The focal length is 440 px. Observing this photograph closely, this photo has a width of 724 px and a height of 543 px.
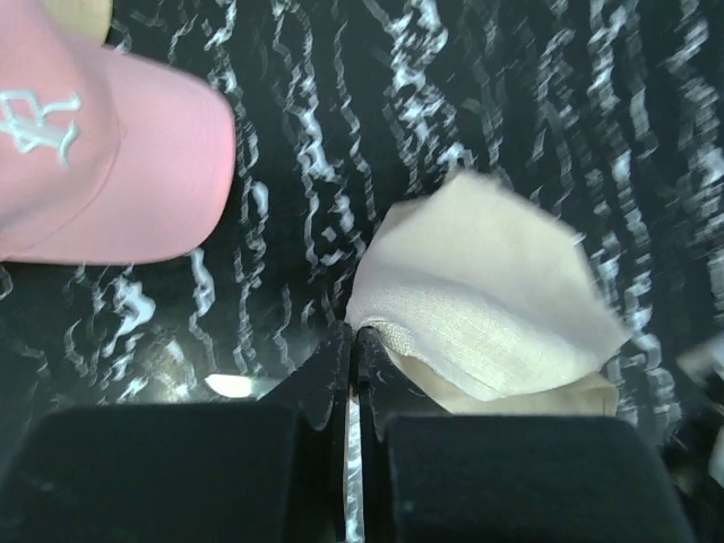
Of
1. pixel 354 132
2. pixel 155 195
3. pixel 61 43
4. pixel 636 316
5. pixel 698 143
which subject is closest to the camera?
pixel 61 43

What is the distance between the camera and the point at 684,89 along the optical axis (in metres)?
0.481

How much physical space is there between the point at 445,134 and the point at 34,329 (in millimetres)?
372

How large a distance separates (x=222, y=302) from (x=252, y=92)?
0.178 m

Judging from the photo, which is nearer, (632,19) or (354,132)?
(354,132)

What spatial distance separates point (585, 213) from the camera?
44.0 centimetres

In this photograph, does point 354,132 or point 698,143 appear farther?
point 698,143

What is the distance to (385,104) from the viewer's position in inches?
15.61

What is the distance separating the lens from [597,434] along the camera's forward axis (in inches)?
1.33

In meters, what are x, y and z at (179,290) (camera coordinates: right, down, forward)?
(-0.145, 0.011, 0.347)

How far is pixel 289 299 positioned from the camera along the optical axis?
366 millimetres

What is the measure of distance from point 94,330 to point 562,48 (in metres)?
0.504

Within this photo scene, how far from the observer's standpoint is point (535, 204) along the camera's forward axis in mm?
427

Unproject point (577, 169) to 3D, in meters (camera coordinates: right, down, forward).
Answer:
(0.215, -0.107, 0.441)

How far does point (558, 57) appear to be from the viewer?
1.456 feet

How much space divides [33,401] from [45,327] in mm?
54

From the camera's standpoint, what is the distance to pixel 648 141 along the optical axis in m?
0.465

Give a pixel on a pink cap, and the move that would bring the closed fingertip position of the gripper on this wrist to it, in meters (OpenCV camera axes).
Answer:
(103,158), offset (-0.166, -0.095, 0.133)
